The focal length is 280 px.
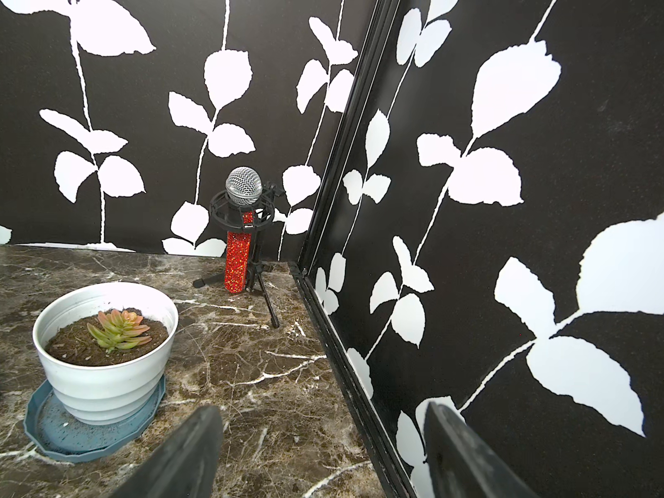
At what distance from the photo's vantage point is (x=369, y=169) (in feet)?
1.945

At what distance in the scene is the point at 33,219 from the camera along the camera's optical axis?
1.657ft

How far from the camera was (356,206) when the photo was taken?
62.6 centimetres

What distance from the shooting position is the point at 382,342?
526mm

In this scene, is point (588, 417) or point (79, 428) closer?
point (588, 417)

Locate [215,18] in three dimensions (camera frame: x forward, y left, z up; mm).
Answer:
(466, 196, 359)

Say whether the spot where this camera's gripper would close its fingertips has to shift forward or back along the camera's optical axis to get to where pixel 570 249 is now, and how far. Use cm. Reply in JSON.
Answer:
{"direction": "forward", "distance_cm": 20.3}

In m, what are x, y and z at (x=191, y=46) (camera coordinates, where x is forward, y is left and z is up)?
(0.472, 0.241, 0.321)

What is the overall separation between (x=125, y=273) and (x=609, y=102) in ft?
2.378

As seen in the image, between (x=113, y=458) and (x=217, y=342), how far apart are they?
0.624ft

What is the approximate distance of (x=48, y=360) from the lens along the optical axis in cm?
24.4

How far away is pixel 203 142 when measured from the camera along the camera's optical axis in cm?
55.2

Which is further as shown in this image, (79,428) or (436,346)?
(436,346)

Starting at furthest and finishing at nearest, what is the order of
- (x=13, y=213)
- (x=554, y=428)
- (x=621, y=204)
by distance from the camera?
(x=13, y=213)
(x=554, y=428)
(x=621, y=204)

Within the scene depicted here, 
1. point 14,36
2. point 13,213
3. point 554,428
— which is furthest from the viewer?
point 13,213

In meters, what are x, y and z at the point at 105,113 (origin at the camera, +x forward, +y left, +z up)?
(0.469, 0.393, 0.218)

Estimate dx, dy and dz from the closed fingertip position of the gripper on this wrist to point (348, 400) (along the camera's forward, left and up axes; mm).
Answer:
(383, -31, -191)

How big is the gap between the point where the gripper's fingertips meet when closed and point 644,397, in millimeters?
316

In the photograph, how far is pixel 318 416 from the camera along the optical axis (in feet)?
1.385

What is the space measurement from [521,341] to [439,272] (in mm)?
132

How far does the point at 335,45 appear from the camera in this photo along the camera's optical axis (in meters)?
0.562

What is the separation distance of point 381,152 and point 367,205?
3.96 inches

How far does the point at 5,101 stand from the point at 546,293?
2.591 feet

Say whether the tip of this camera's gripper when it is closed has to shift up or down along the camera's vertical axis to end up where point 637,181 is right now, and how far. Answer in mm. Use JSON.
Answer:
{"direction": "up", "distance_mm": 108}

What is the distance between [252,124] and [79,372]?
0.481m

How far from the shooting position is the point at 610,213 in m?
0.273

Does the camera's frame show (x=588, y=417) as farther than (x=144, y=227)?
No
